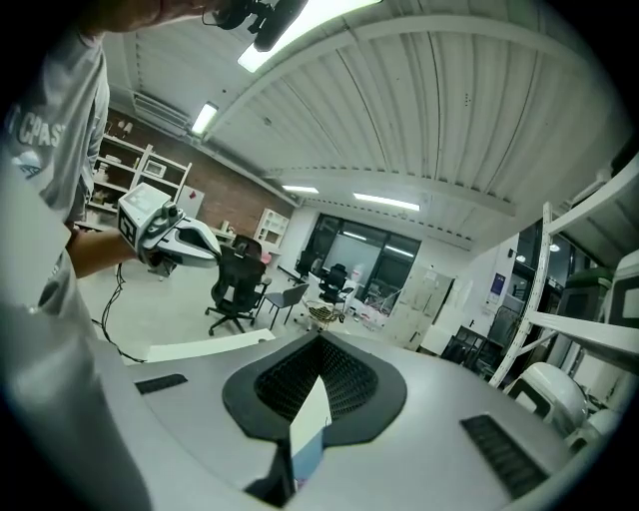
- What depth does the camera see the spot at <405, 302> at?
[A] 5.66 m
[B] 3.03 m
- B
- How far does the camera sit from the spot at <248, 292>?
[A] 0.98 m
[B] 1.46 m
- B
- Is the spot at <449, 307> at less than 1 m from the camera?
[A] Yes
[B] No
- B
- Please tell me the depth of the spot at <376, 289> as seen from the camera.
[A] 1.97 m
[B] 4.05 m
- B
- depth from camera for the spot at <230, 255>
[A] 1.30 m
[B] 2.81 m
[C] 0.60 m
[D] 0.28 m
- A
- Could you estimate how far the spot at <404, 310> is from the camera?
[A] 3.02 m
[B] 1.66 m
[C] 0.92 m
[D] 5.47 m
- A
- Could you estimate how far the spot at <391, 175> is from the camera?
[A] 1.28 m
[B] 3.39 m
[C] 2.09 m
[D] 0.79 m
- C
- I want to know how far the spot at <376, 289> is from the spot at <248, 292>.
[A] 5.04 m
[B] 10.20 m
[C] 3.54 m
[D] 7.17 m
- C
